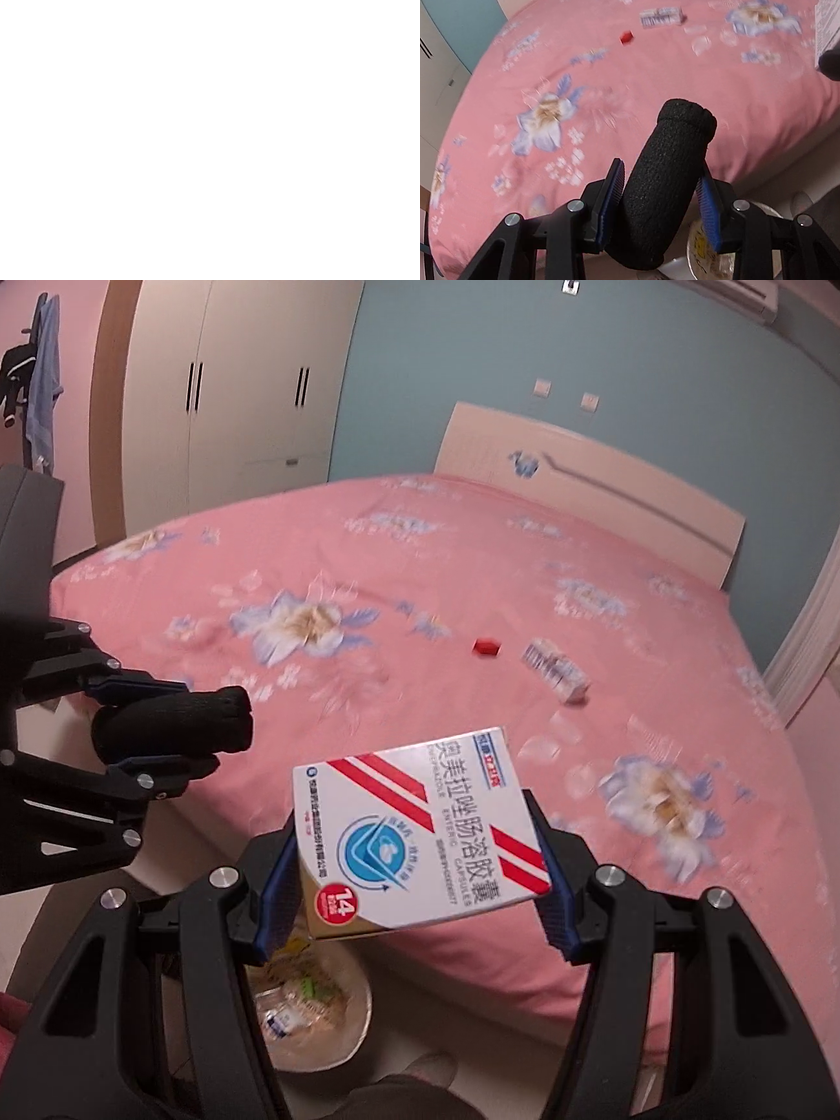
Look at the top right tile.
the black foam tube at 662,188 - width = 3.1 cm
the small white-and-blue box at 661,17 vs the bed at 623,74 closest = the bed
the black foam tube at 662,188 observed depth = 9.1 cm
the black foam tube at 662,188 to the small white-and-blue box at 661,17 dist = 56.6 cm
